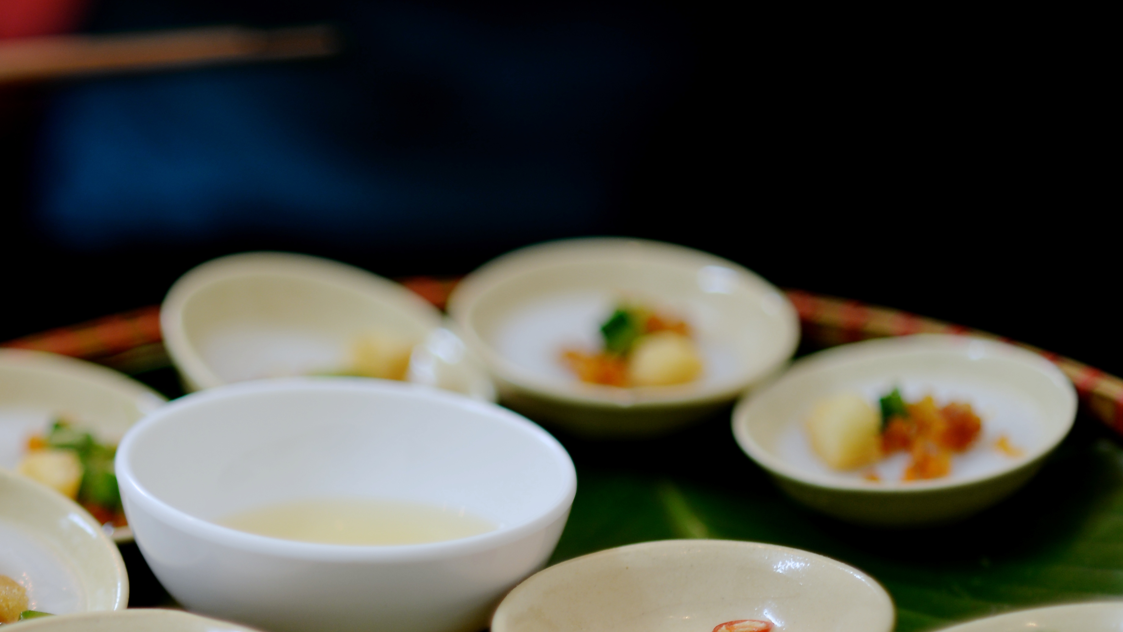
Q1. From where this photo was taken, how far away is the shallow dish with sauce seen at (343,513) (inches)?
A1. 20

